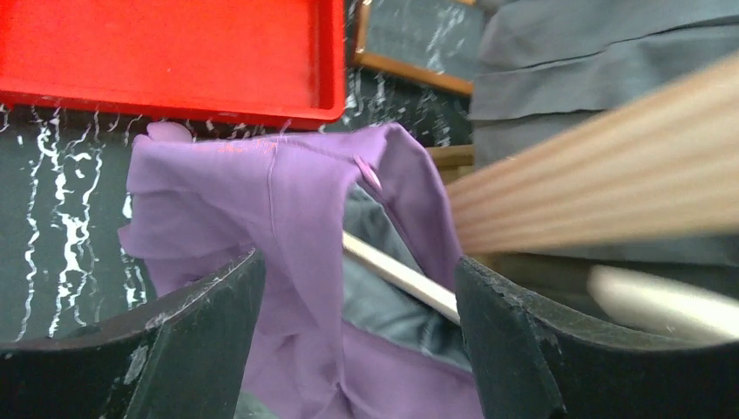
> Can you tell if the point at [532, 387] is closer to the camera than the point at [85, 261]? Reply YES or NO.
YES
> Can you tell if the red bin near [174, 52] is closer to the camera than the point at [609, 158]? Reply YES or NO.
NO
> Can you tell if the point at [141, 113] is closer to the camera than the point at [534, 302]? Reply YES or NO.
NO
> Can you tell if the point at [595, 76] is closer to the camera than the point at [680, 393]? Reply YES or NO.
NO
